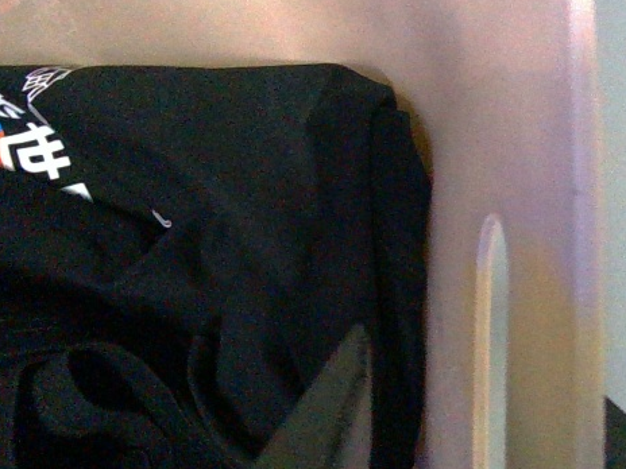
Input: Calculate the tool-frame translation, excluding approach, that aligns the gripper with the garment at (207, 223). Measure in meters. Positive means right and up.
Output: (-0.078, -0.039)
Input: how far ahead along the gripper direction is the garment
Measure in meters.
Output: 0.108
